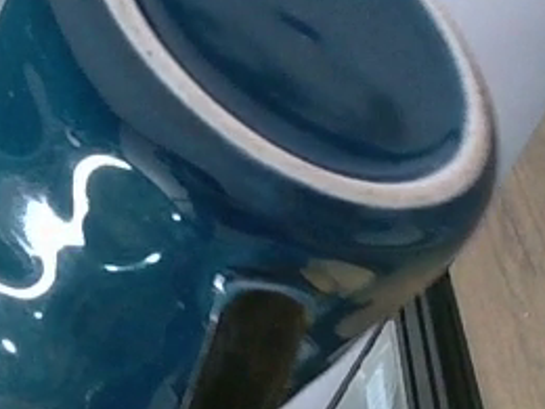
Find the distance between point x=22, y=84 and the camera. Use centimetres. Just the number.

10.9

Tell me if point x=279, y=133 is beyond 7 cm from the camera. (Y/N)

Y

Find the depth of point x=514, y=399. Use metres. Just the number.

0.527

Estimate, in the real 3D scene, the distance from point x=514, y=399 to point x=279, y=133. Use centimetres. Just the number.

46.9

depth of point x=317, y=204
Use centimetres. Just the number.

10.2

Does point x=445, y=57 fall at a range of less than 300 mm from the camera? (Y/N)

Y

